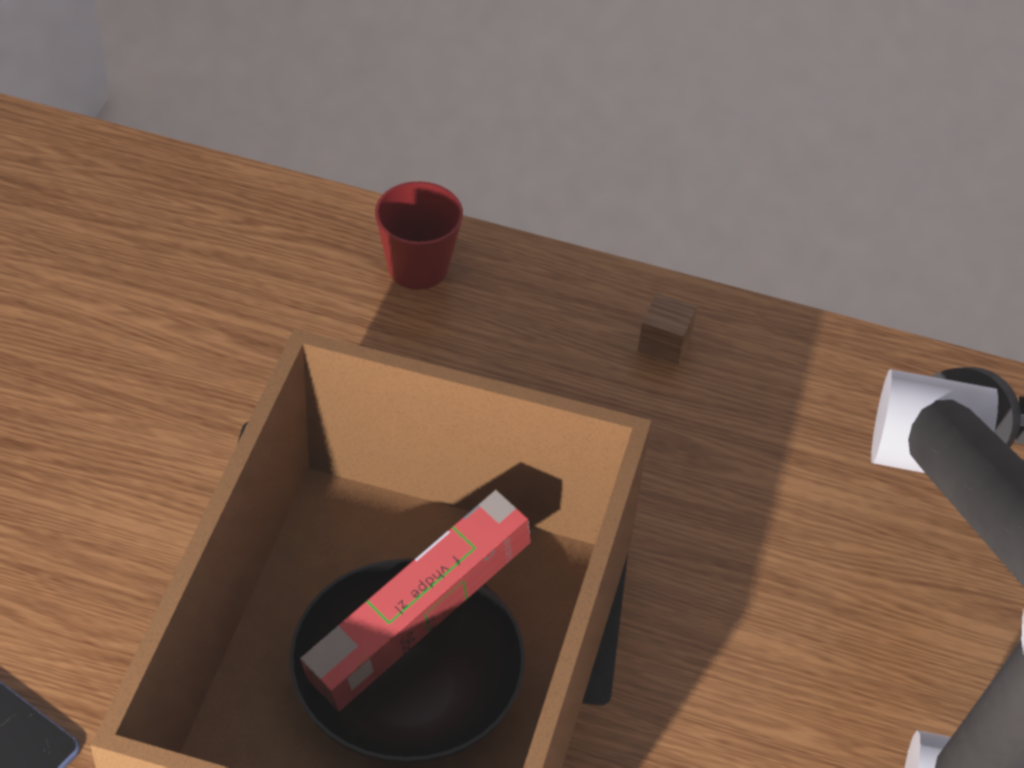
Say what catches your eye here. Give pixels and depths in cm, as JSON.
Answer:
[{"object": "box", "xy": [416, 600], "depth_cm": 151.8}]

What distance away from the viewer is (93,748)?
1.335 meters

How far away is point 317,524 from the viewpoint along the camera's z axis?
1663 millimetres

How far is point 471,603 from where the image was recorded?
1.587 meters

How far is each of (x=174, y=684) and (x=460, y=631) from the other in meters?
0.251

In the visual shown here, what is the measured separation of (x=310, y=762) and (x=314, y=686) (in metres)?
0.060

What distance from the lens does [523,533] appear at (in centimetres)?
156.3

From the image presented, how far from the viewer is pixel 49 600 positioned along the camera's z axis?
5.267ft

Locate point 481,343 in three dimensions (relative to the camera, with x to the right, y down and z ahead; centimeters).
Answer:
(-2.8, -3.8, 180.8)

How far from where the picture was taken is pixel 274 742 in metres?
1.528

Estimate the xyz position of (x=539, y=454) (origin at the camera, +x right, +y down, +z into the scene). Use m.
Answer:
(0.023, 0.058, 1.593)

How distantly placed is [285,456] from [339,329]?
0.757 feet

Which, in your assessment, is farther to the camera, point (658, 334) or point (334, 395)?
point (658, 334)

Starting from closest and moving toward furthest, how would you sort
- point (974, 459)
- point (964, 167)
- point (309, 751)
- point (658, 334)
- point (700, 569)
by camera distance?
point (974, 459) < point (309, 751) < point (700, 569) < point (658, 334) < point (964, 167)

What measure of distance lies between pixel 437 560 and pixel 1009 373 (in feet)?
2.011

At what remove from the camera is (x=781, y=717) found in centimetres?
157.0

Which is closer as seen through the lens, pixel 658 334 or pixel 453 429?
pixel 453 429

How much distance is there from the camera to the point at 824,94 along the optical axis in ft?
10.597
